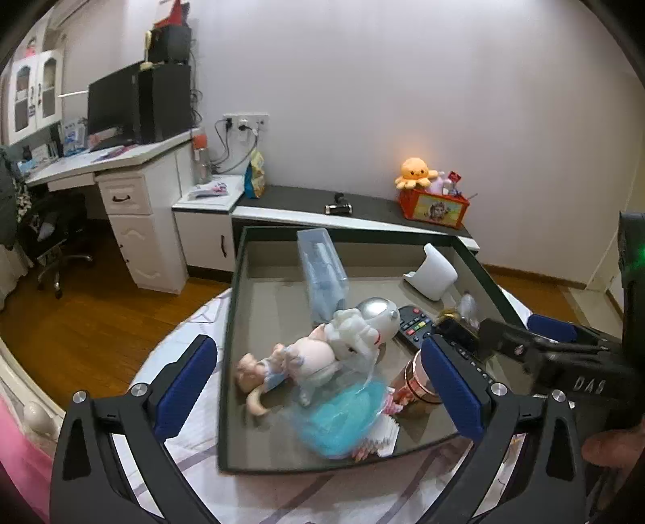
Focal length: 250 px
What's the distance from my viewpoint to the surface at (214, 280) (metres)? 1.247
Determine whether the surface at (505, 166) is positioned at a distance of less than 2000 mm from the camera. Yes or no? yes
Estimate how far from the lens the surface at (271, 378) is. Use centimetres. 16.3
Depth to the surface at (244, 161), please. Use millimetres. 1194
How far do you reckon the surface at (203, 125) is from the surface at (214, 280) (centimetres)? 84.5
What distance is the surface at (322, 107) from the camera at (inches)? 40.3
